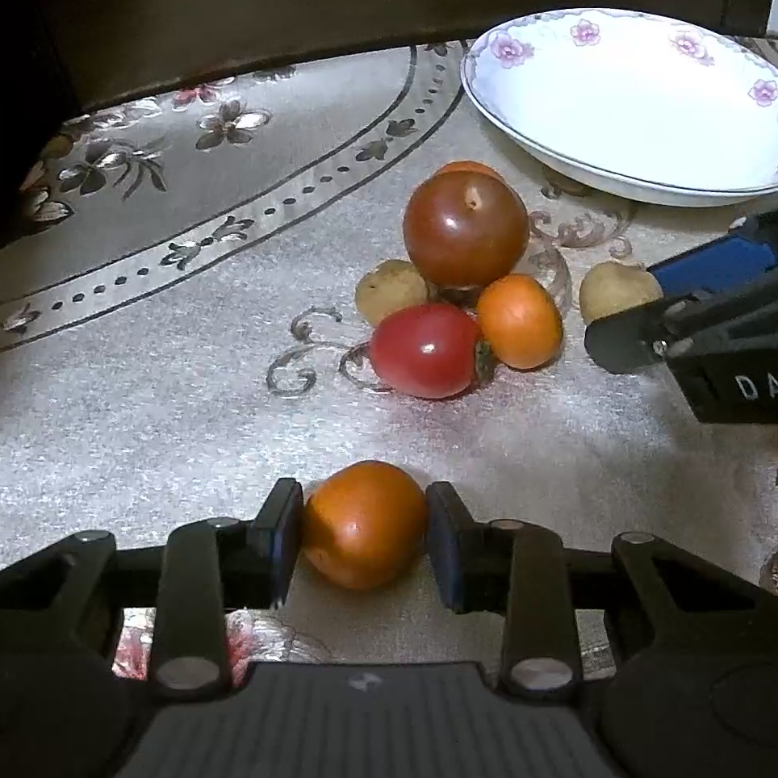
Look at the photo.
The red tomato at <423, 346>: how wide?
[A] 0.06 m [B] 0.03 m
B
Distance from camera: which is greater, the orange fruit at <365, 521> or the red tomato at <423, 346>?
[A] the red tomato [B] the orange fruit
A
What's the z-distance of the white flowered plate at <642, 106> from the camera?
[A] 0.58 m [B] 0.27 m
B
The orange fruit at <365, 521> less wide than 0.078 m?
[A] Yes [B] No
A
